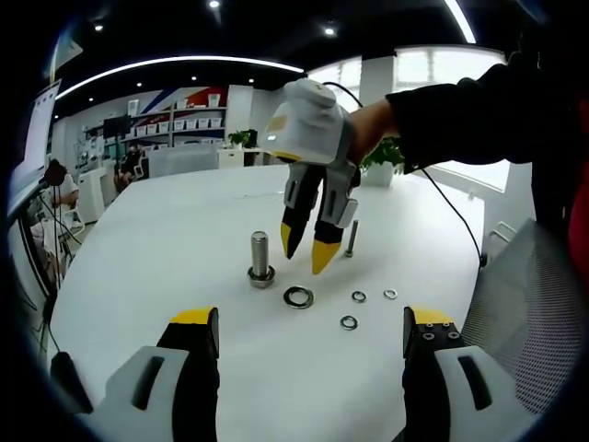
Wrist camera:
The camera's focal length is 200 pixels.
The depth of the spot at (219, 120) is 4755 mm.
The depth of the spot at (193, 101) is 3982 mm.
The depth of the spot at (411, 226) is 457 mm.
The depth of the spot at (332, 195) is 203 mm.
